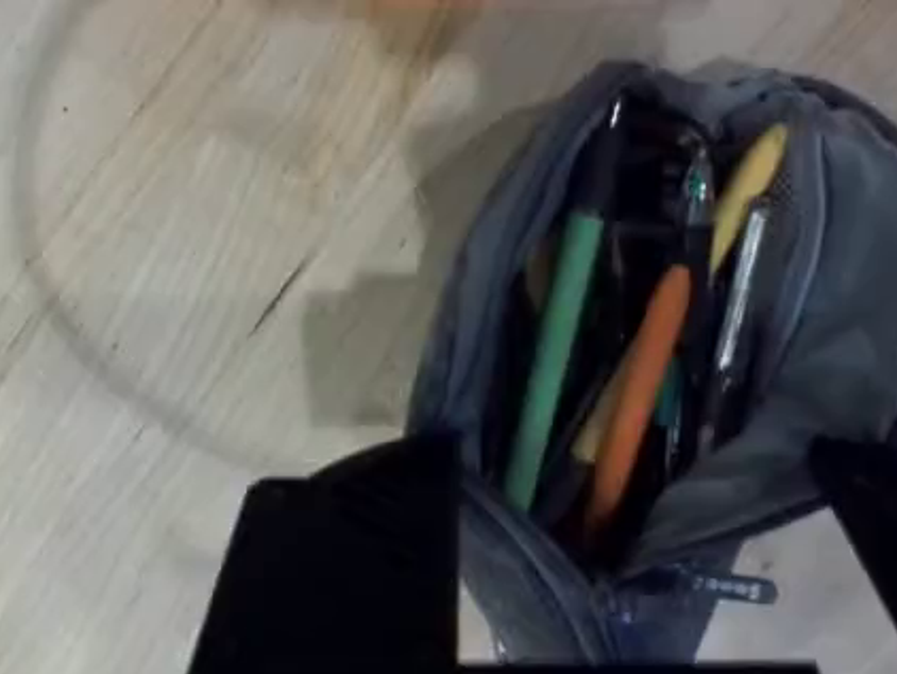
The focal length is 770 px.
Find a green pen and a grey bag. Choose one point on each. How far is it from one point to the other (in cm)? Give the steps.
Green pen: at (583, 232), depth ≈ 22.0 cm
Grey bag: at (857, 243), depth ≈ 20.9 cm
Difference across the image ≈ 7.2 cm
Depth difference = 22.0 - 20.9 = 1.1 cm
Straight-line distance = √(difference across the image² + depth difference²) = √(7.2² + 1.1²) = 7.3 cm
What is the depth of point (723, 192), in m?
0.224
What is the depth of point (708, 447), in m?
0.231
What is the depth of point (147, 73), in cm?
23.5
